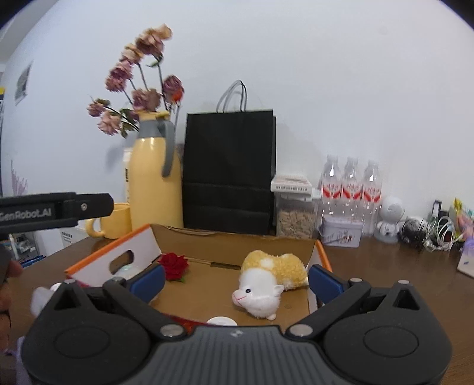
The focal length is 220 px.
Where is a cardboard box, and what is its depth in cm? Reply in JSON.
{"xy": [237, 241], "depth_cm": 39.2}
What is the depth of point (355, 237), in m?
0.500
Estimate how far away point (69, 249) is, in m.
0.425
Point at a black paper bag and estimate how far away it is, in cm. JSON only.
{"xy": [228, 172], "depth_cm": 57.1}
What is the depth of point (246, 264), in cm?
32.3
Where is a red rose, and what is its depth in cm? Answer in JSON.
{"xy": [174, 266], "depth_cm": 35.1}
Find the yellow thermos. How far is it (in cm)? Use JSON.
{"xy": [154, 181], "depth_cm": 47.4}
